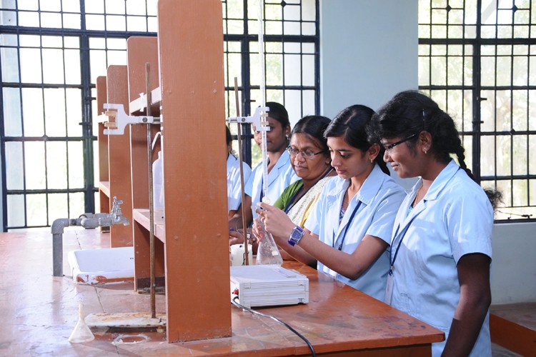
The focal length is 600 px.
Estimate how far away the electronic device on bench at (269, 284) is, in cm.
160.4
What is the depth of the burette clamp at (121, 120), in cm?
142.1
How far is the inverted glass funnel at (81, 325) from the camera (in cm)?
134.6
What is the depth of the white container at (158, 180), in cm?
175.2
